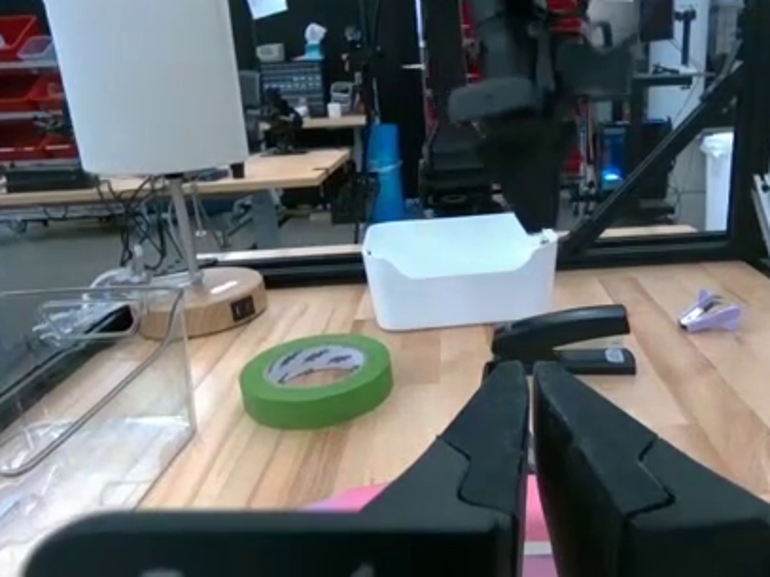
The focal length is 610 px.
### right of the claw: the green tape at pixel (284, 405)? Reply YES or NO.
NO.

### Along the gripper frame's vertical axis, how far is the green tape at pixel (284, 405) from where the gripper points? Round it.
Down 18 cm.

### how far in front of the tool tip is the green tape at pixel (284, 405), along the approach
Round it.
About 30 cm.

